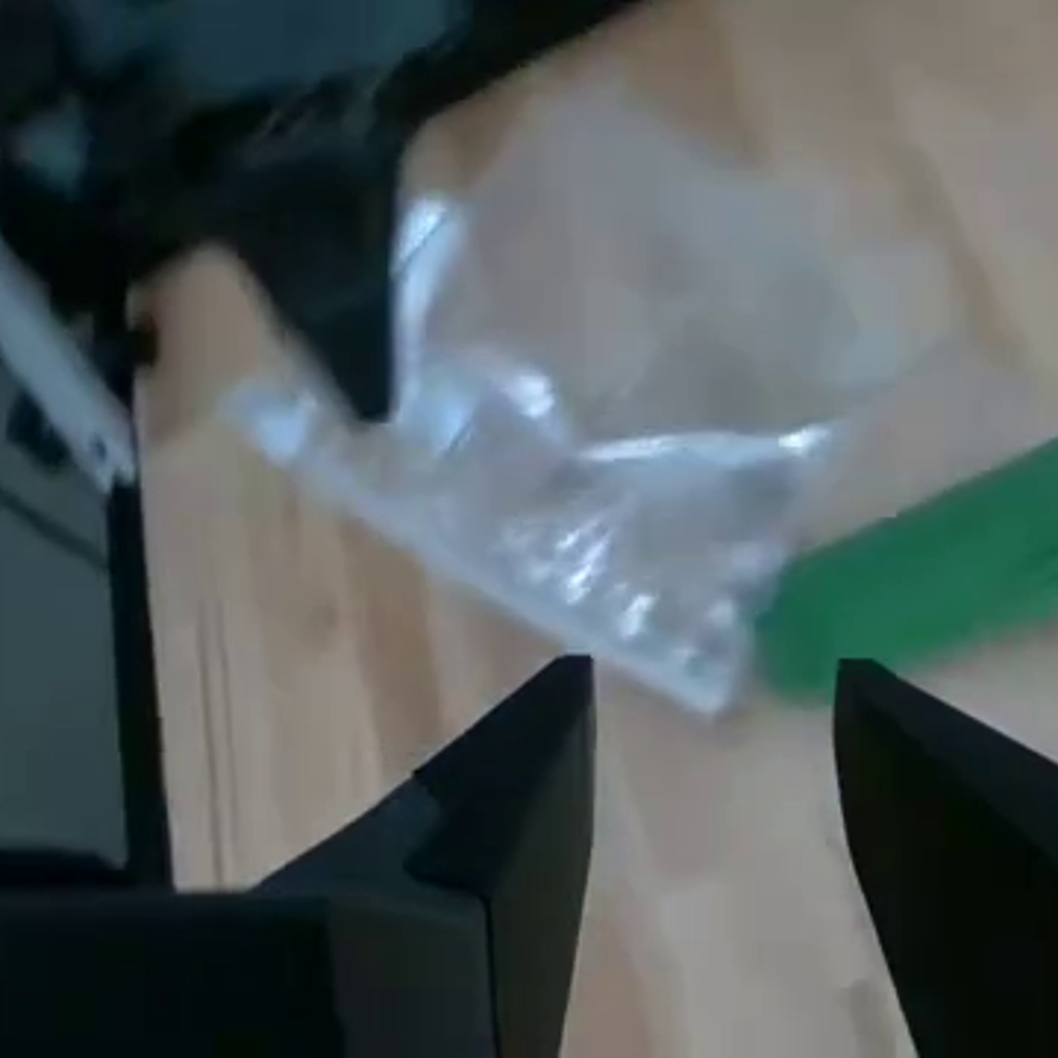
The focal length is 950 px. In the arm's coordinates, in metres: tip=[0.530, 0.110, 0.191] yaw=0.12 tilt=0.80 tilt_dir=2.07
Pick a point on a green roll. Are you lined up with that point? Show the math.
Green roll: at (962, 559)
Spot straight below the gripper: (904, 816)
Gap right in the picture ≈ 0.025 m
Gap up in the picture ≈ 0.074 m
Picture right, in the arm's axes = (cos(yaw), sin(yaw)) = (cos(0.12), sin(0.12)) = (0.993, 0.120)
Picture up, in the arm's axes = (-sin(yaw), cos(yaw)) = (-0.120, 0.993)
Move = gap right × picture right + gap up × picture up = 0.025 × (0.993, 0.120) + 0.074 × (-0.120, 0.993) = (0.016, 0.076) m
New position = tip + move = (0.530, 0.110) + (0.016, 0.076) = (0.546, 0.186) m
Length of the move = √(0.016² + 0.076²) = 0.078 m
Lined up (within 0.02 m)? 0.078 ≥ 0.02, so no
